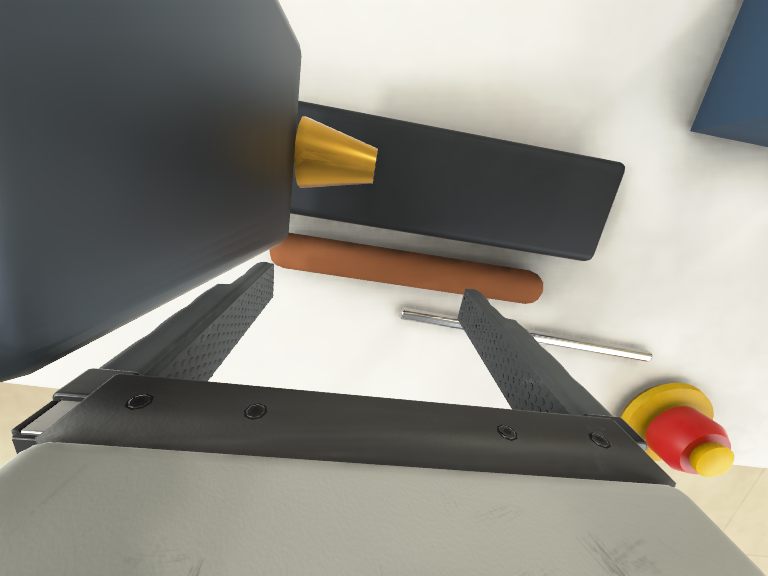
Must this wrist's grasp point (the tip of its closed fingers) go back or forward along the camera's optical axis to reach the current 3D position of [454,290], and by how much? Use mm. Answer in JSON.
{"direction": "forward", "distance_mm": 30}

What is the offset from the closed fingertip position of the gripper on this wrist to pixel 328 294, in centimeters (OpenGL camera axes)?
(-3.8, -0.3, -5.3)

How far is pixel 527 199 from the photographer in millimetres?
206

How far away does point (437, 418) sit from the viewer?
7.3 cm

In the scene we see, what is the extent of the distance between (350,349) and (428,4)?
0.867ft

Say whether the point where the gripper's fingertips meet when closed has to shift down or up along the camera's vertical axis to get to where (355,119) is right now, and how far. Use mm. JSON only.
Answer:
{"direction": "up", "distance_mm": 108}

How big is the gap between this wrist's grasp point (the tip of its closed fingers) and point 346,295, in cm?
5.9

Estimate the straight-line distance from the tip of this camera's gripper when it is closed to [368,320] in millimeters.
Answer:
67

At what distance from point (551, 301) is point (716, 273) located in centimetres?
14.6

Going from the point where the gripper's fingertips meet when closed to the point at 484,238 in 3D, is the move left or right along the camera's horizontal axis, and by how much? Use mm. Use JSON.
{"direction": "right", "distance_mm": 80}

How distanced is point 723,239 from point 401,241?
0.274 m

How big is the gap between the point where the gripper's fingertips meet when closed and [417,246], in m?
0.068

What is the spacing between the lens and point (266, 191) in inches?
4.32

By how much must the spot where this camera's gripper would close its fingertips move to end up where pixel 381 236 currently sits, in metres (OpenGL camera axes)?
(0.007, 0.045, -0.040)

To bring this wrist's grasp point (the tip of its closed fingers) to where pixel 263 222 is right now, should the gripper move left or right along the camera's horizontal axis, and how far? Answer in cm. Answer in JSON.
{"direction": "left", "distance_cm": 3.5}

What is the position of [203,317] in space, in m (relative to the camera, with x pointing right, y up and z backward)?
(-0.071, -0.012, -0.120)

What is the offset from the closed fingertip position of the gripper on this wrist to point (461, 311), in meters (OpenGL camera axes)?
(0.063, -0.013, -0.003)

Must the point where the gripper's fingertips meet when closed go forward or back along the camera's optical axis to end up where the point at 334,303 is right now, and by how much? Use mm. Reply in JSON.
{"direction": "forward", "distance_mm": 56}

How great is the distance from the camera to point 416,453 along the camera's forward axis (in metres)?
0.063

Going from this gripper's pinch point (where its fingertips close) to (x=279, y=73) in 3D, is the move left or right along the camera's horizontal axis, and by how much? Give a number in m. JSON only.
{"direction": "left", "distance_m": 0.027}
